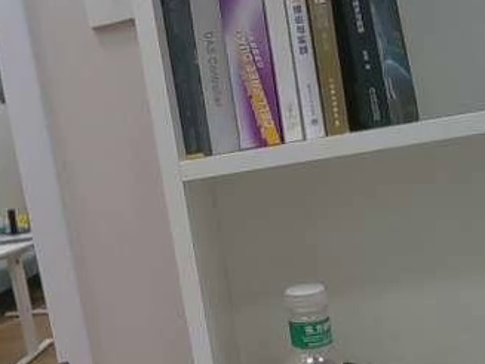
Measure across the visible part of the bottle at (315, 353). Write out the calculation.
Physical span: about 4.1 cm
Edges: (292, 353), (334, 353)
Span in pixels = 334 - 292 = 42 px
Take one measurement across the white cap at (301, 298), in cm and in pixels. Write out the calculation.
Physical span: about 4.1 cm
Edges: (285, 298), (327, 298)
Span in pixels = 327 - 285 = 42 px
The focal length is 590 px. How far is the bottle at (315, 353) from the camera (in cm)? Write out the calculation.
Distance from the camera = focal length * physical span / span in pixels = 590 * 4.1 / 42 = 57.6 cm
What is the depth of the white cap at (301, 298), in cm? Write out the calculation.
Distance from the camera = focal length * physical span / span in pixels = 590 * 4.1 / 42 = 57.6 cm
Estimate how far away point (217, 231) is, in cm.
76.4
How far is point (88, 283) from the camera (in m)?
0.831
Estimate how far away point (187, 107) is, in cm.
58.2
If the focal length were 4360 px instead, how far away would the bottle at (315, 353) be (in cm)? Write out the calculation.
Distance from the camera = focal length * physical span / span in pixels = 4360 * 4.1 / 42 = 425.6 cm
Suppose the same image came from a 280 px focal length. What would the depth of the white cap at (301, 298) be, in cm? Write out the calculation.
Distance from the camera = focal length * physical span / span in pixels = 280 * 4.1 / 42 = 27.3 cm
